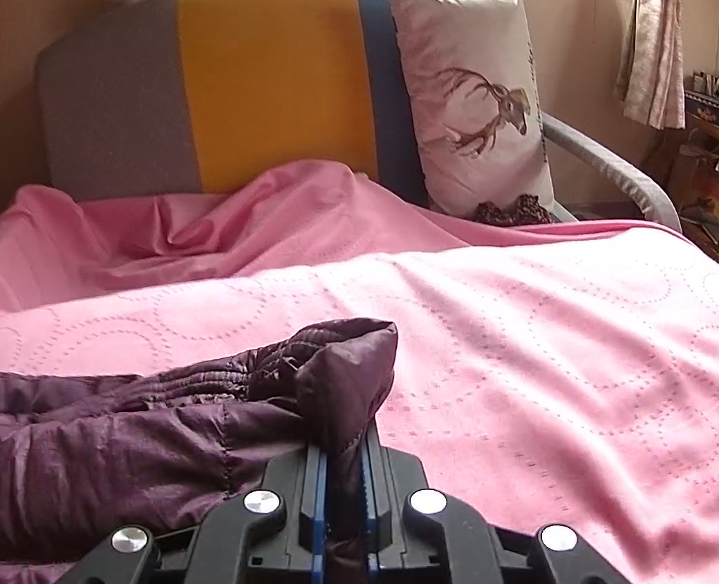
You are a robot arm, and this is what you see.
which is nearer, the spot at pixel column 96, row 128 or the spot at pixel column 643, row 298
=> The spot at pixel column 643, row 298.
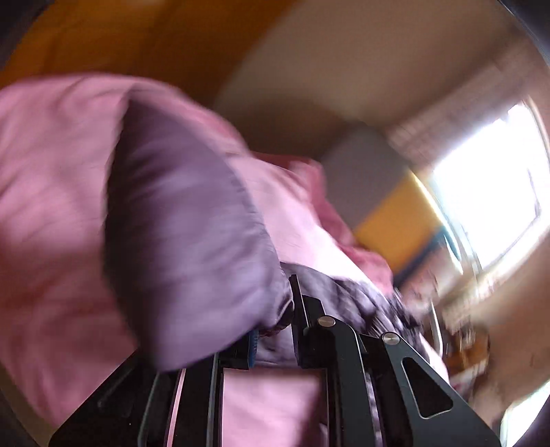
which is nearer, the spot at pixel column 379, row 99 or the spot at pixel column 389, row 304
=> The spot at pixel column 389, row 304.
